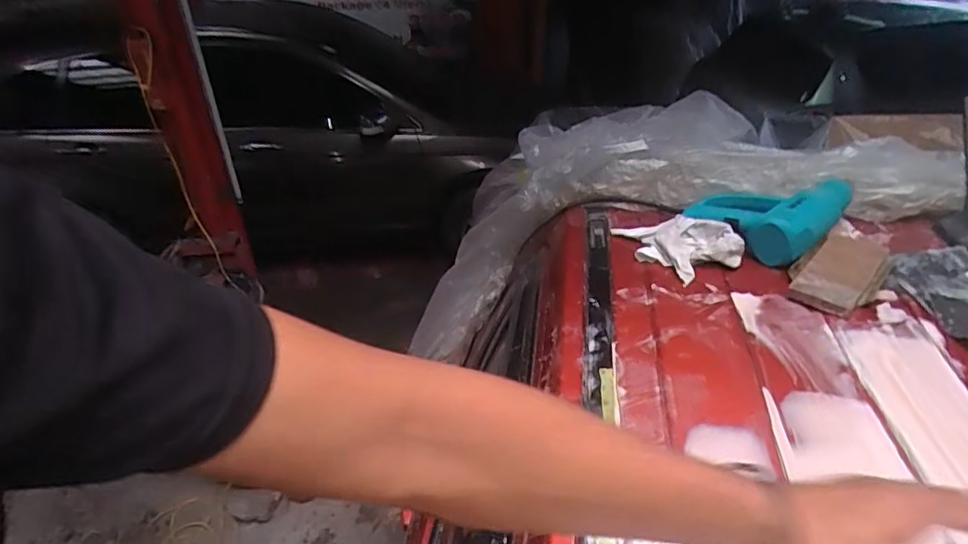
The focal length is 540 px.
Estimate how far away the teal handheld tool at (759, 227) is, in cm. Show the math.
Edge pixels: (682, 214), (852, 190)
Physical size across the view ≈ 27.8 cm
Size in the image = √((852 − 682)² + (214 − 190)²) = 172 px
Distance from the camera = focal length × physical size / size in the image = 540 × 27.8 / 172 = 87.3 cm
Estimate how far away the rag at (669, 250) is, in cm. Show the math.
Edge pixels: (610, 230), (744, 253)
Physical size across the view ≈ 21.2 cm
Size in the image = √((744 − 610)² + (253 − 230)²) = 136 px
Distance from the camera = focal length × physical size / size in the image = 540 × 21.2 / 136 = 84.2 cm
